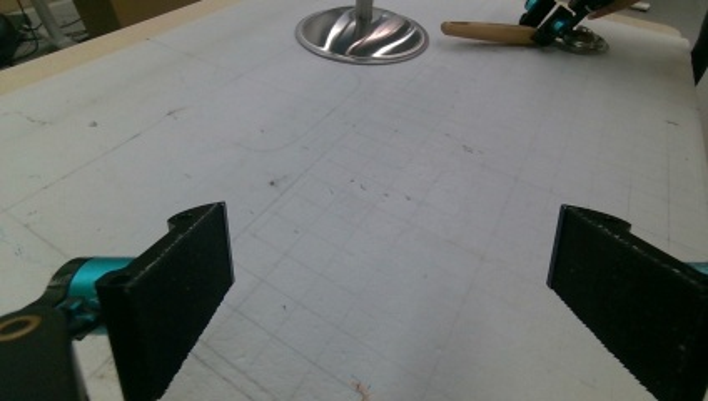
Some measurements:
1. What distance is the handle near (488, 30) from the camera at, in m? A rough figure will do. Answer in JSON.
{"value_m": 0.39}
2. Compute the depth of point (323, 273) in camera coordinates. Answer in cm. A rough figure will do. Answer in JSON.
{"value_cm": 20}
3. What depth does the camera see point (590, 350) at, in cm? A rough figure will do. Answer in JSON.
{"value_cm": 18}
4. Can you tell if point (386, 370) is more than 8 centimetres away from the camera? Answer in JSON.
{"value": true}
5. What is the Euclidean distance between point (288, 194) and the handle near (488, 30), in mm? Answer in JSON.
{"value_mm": 302}
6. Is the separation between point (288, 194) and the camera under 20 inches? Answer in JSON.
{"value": true}
